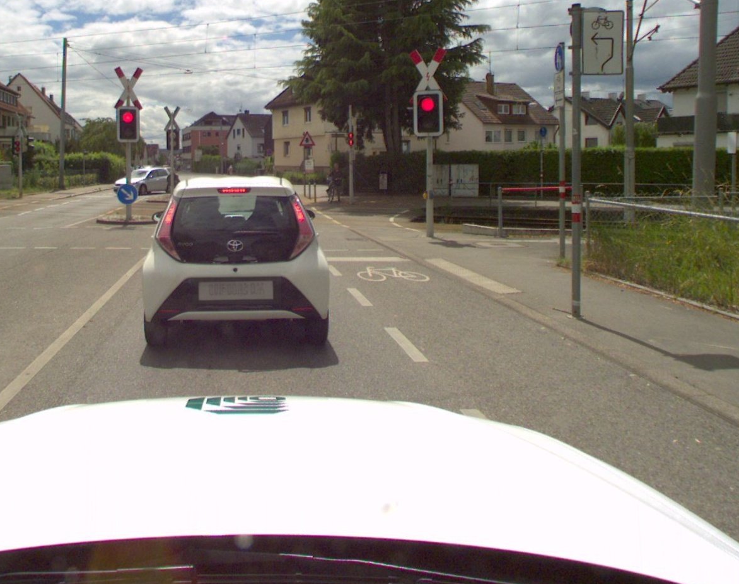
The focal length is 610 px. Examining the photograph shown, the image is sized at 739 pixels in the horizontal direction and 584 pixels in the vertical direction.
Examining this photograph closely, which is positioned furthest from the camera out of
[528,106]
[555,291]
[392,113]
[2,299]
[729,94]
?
[528,106]

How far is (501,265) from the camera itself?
10052 mm

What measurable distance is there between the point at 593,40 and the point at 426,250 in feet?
19.4

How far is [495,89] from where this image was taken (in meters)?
63.9

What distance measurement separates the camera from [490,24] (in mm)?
26934

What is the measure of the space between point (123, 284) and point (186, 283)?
3271 millimetres

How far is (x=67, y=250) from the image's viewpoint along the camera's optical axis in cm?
1077

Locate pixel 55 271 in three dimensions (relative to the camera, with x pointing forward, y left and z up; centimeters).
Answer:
(849, 467, 21)

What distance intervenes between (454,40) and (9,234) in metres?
22.4

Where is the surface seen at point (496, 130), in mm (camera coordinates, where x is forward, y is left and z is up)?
(60450, -11626, 15138)

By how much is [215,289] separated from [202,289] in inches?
5.2

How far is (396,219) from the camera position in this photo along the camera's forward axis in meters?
20.2

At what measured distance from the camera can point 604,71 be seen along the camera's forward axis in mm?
6469

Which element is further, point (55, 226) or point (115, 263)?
point (55, 226)

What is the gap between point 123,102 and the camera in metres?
15.6

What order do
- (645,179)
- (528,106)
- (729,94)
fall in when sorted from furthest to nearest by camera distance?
(528,106) > (729,94) > (645,179)

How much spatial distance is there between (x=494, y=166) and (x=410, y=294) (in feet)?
68.1

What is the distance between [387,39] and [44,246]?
20.5 m

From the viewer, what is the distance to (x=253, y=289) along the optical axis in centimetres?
519

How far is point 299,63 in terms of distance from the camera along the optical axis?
84.1ft

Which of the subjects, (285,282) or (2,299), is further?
(2,299)

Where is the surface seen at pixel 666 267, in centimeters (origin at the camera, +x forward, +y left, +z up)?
(823, -333, 37)

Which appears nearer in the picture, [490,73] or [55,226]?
[55,226]
